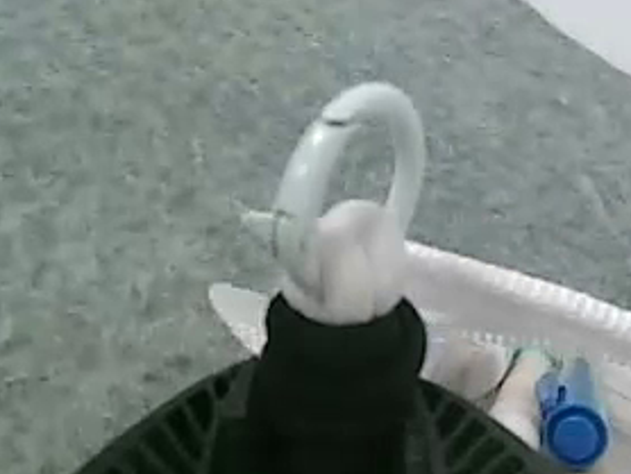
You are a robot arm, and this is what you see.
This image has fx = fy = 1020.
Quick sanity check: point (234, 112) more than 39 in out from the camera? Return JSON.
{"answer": false}
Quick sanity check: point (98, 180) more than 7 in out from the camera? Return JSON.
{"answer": true}
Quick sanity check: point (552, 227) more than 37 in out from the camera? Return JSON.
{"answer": false}
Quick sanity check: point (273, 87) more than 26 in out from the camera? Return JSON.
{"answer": false}
